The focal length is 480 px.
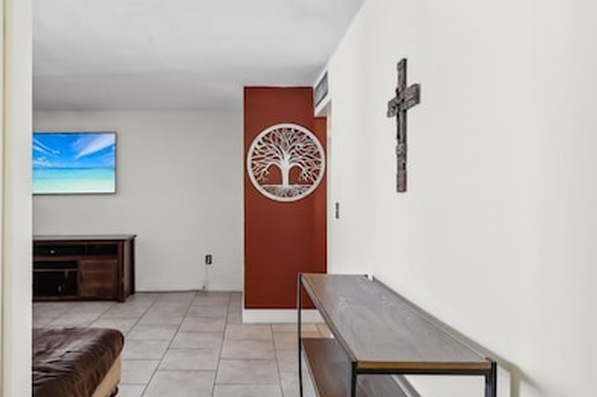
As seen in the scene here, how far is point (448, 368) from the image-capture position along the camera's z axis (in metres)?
1.15

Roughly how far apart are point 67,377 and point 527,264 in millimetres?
1932

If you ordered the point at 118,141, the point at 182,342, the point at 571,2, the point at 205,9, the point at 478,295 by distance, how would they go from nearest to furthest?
the point at 571,2, the point at 478,295, the point at 205,9, the point at 182,342, the point at 118,141

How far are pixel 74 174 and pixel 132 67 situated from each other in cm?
252

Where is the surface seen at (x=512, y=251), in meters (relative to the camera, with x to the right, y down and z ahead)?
(0.52, 0.13, 1.22)

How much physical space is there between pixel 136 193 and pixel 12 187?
15.4 ft

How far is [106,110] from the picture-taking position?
19.5 ft

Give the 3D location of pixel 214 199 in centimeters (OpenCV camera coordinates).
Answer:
(-110, 1, 613)

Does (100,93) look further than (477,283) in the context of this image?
Yes

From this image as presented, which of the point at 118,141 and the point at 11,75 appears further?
the point at 118,141

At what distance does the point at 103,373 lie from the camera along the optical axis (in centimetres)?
240

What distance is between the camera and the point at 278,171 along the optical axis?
4.63 metres

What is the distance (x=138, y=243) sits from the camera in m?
6.01

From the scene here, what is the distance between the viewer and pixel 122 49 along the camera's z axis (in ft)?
11.5

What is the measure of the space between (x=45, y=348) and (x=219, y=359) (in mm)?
1387

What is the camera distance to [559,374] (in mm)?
1052

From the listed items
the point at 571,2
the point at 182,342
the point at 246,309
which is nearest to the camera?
the point at 571,2

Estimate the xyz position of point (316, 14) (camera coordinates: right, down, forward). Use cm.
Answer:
(10, -110, 292)

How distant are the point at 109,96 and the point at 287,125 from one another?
6.88 ft

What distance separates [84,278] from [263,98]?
291cm

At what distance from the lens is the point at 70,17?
9.43 ft

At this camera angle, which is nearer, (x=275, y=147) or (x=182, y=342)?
(x=182, y=342)

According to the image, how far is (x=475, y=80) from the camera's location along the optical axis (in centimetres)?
142
